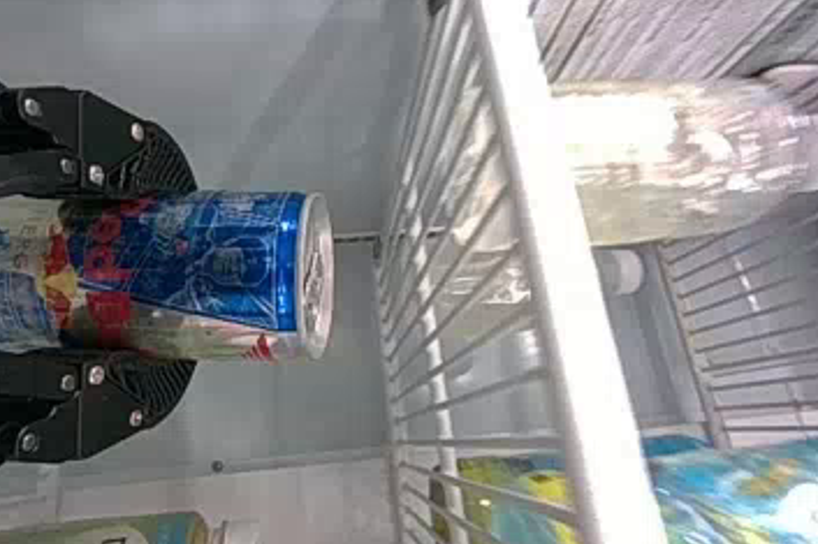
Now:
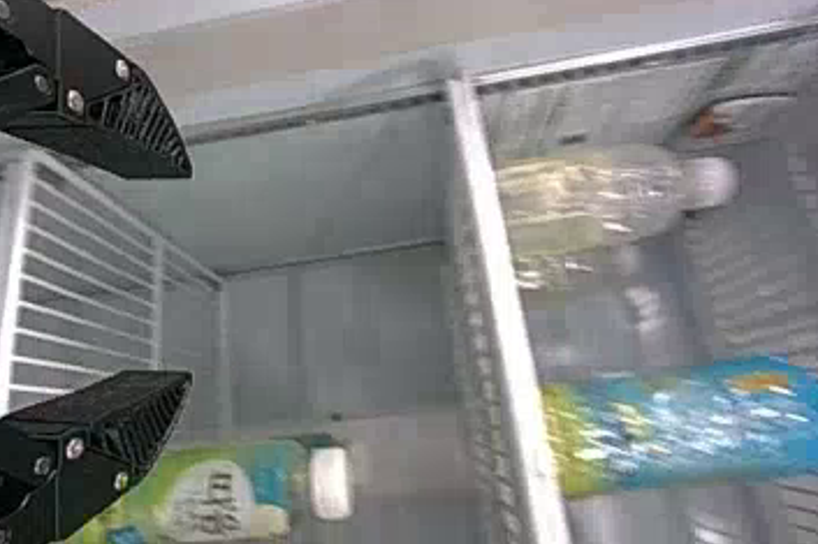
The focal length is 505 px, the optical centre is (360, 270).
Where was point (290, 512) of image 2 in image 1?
out of view
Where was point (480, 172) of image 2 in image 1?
[521, 60]
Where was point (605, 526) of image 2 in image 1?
out of view
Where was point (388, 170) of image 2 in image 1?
[318, 112]
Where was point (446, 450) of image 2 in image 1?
[366, 516]
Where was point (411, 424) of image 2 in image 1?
[321, 480]
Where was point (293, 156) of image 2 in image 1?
[164, 58]
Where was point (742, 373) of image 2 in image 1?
out of view
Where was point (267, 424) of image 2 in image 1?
[117, 476]
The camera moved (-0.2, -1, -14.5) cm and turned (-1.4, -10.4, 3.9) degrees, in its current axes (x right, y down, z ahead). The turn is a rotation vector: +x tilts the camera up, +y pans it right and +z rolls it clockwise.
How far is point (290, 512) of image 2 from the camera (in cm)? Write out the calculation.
In image 1: out of view, so can't triangulate
Depth by eye ≈ 28.5 cm
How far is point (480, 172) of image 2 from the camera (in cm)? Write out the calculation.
In image 1: (521, 60)
Lens distortion: small
With the camera's turn undone = (521, 60) rotated by (1.4, 10.4, -3.9) degrees = (615, 14)
Disparity in y = 14 − 172 = -158 px
Pixels from centre = 14 − 270 = -256 px
Depth = (focal length × move down − pixels from centre × move ahead) / disparity = (505 × (-1) − (-256) × (-14.5)) / (-158) = (-505 − 3712) / (-158) = -4217 / (-158) = 26.7 cm
